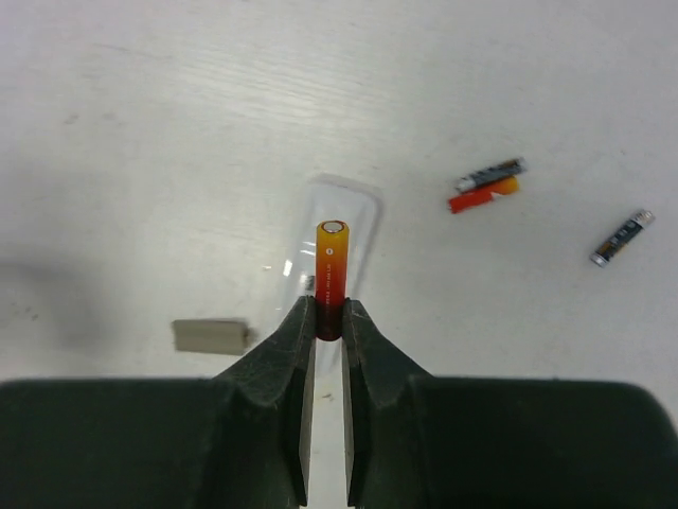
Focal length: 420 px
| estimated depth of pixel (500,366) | 29.2 centimetres |
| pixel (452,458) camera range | 3.0 centimetres |
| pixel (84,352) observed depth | 31.7 centimetres |
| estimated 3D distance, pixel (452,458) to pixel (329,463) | 32.8 centimetres |
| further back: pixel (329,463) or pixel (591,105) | pixel (329,463) |
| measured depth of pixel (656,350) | 28.0 centimetres |
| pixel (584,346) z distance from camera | 28.4 centimetres |
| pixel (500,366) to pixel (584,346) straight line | 5.8 centimetres |
